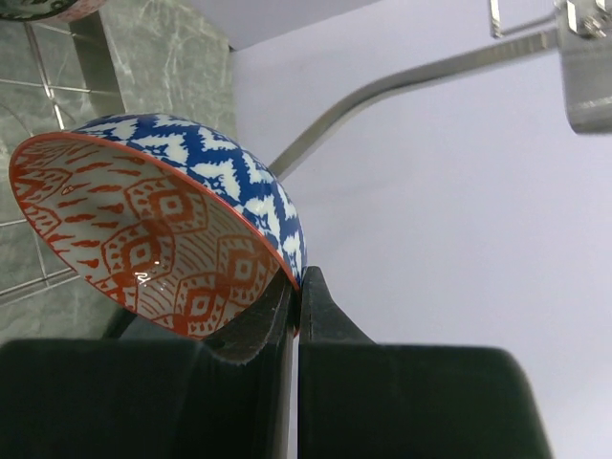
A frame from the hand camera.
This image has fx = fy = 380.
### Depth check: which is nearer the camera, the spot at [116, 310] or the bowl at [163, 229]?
the bowl at [163, 229]

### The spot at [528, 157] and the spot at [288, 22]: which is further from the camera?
the spot at [288, 22]

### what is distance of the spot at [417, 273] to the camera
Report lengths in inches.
19.6 in

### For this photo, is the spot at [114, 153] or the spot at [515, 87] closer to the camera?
the spot at [114, 153]

